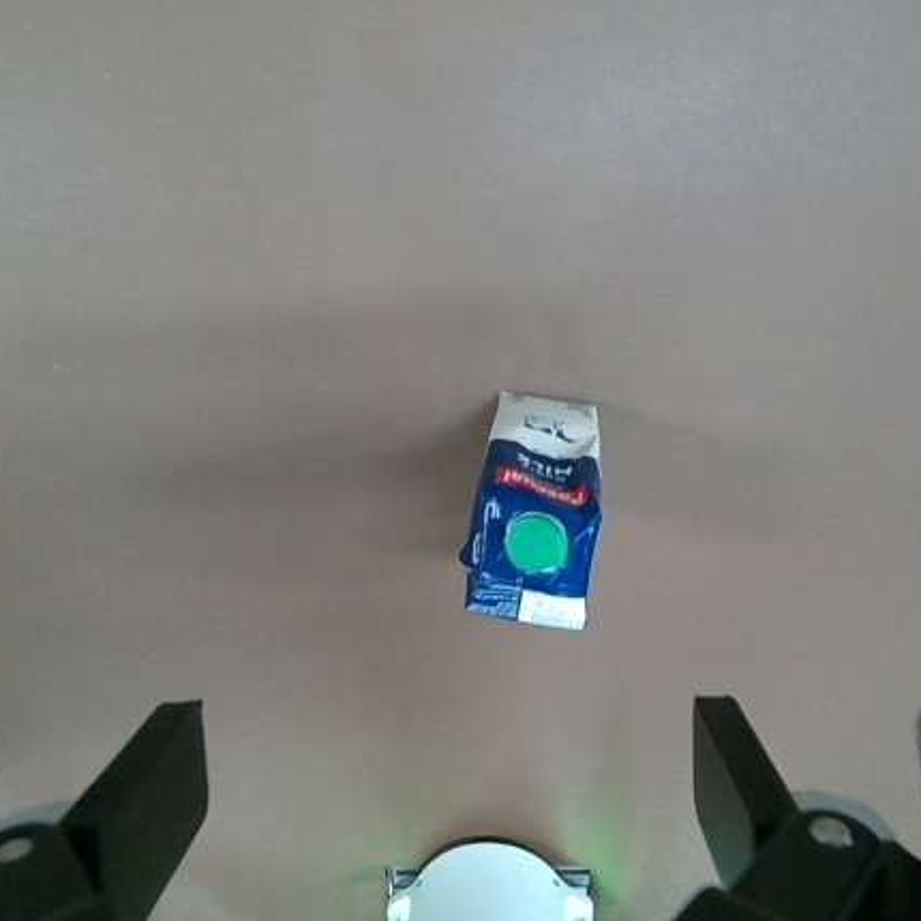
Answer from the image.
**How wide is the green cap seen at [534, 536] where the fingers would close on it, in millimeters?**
About 35 millimeters

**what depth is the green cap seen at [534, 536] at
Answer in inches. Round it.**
About 18 inches

